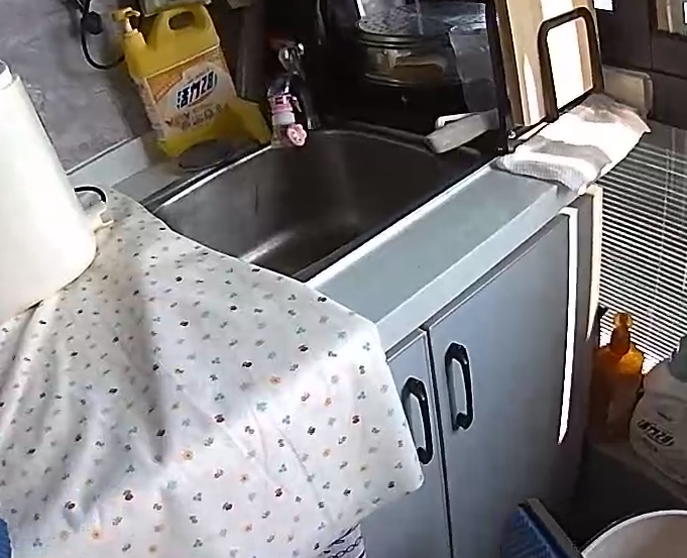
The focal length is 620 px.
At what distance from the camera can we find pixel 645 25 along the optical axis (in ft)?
2.198

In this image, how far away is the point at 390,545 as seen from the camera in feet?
2.271

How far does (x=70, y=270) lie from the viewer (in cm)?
66.0

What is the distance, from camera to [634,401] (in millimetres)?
936

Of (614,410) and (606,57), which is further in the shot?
(614,410)

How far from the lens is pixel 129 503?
39.9cm

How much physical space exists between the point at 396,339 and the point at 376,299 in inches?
1.52

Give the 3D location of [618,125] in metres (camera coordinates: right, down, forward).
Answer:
(0.345, -0.192, 0.700)

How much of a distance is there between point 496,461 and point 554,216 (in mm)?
340

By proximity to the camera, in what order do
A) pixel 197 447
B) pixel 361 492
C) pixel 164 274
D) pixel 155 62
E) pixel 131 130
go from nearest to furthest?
pixel 197 447 < pixel 361 492 < pixel 164 274 < pixel 155 62 < pixel 131 130

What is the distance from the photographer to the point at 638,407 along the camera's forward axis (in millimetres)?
919

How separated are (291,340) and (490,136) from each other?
0.358 m

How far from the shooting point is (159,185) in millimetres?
852

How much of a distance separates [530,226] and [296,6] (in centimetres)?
53.6

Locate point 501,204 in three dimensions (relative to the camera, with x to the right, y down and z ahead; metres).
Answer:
(0.163, -0.077, 0.619)

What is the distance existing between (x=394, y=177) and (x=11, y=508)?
608 millimetres

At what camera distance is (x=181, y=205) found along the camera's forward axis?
0.818 m

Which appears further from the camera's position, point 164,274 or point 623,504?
point 623,504

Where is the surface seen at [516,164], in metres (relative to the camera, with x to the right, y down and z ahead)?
(0.194, -0.128, 0.667)

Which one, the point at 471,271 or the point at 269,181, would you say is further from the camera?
the point at 269,181

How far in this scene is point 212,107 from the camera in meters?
0.895

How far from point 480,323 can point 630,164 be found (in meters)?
0.400

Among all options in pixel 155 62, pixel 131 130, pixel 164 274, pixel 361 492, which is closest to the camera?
pixel 361 492
